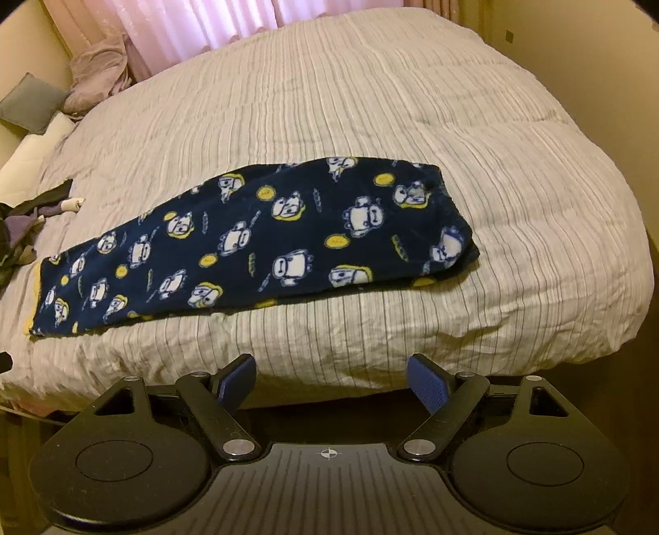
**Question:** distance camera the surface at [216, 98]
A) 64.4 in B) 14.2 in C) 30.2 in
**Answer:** C

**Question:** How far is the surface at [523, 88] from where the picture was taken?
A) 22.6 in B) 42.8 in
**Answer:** A

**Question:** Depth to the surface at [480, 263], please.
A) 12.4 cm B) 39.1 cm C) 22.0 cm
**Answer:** B

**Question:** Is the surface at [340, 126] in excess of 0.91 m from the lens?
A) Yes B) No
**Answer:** B

